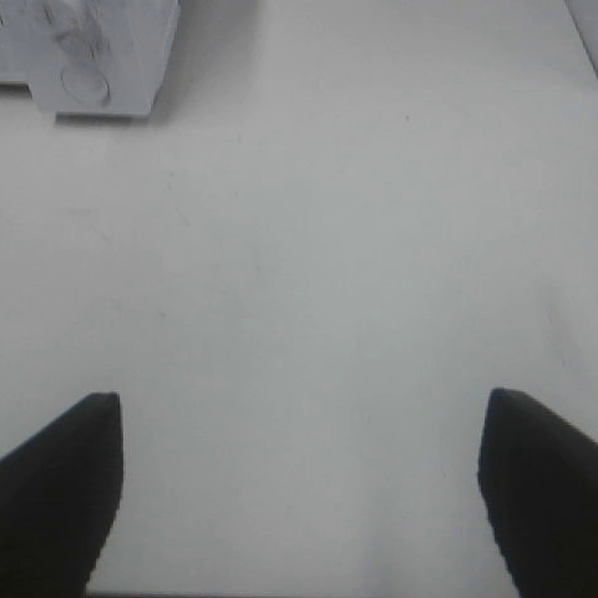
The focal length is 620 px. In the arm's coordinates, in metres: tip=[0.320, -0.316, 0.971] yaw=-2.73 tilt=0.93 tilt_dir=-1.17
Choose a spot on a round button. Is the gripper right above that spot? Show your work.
Round button: pixel (85, 84)
Spot straight below the gripper: (282, 586)
Gap right in the image ~ -0.158 m
Gap up in the image ~ 0.353 m
Image right, in the arm's axes = (cos(yaw), sin(yaw)) = (cos(-2.73), sin(-2.73)) = (-0.916, -0.400)
Image up, in the arm's axes = (-sin(yaw), cos(yaw)) = (0.400, -0.916)
Move = gap right * image right + gap up * image up = -0.158 * (-0.916, -0.400) + 0.353 * (0.400, -0.916) = (0.286, -0.260) m
Goal = tip + move = (0.320, -0.316) + (0.286, -0.260) = (0.606, -0.576) m
Distance to move = sqrt(0.286**2 + (-0.260)**2) = 0.387 m
Lined up (within 0.02 m)? 0.387 >= 0.02, so no
